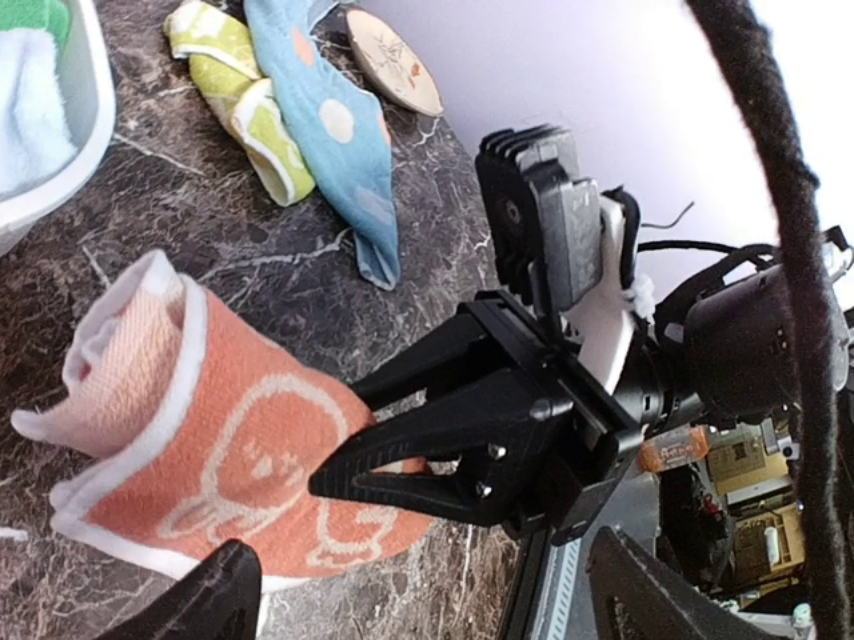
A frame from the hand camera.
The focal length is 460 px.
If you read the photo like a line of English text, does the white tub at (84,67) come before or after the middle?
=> Before
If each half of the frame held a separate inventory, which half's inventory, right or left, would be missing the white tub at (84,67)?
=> Right
